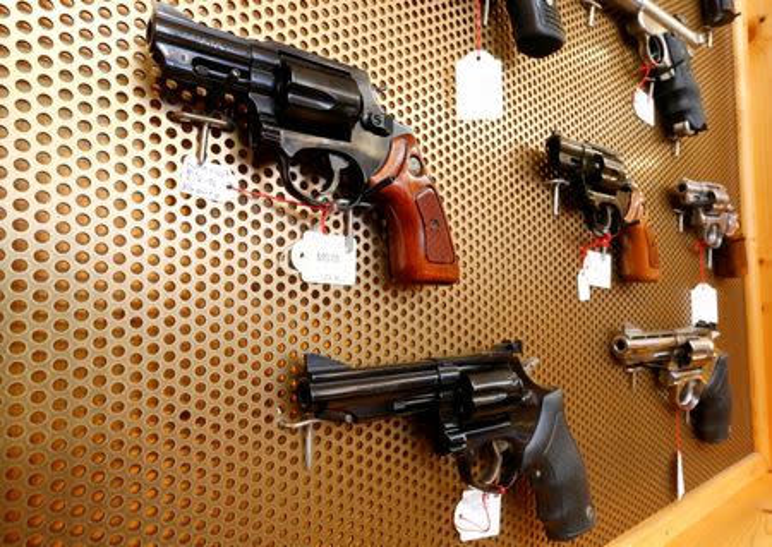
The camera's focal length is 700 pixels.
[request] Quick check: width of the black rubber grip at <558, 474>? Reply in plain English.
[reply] A gripper closing on the black rubber grip at <558, 474> needs an opening of about 1.5 inches.
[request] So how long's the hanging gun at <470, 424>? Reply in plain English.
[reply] At its longest, the hanging gun at <470, 424> measures roughly 8.2 inches.
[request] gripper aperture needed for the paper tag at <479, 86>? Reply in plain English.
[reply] Width-wise, the paper tag at <479, 86> comes in at 1.4 inches.
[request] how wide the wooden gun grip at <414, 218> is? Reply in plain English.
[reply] To fit around the wooden gun grip at <414, 218>, the fingers should spread 1.4 inches.
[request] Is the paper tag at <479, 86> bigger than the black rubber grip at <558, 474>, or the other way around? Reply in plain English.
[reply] For the paper tag at <479, 86> versus the black rubber grip at <558, 474>, the larger object is the black rubber grip.
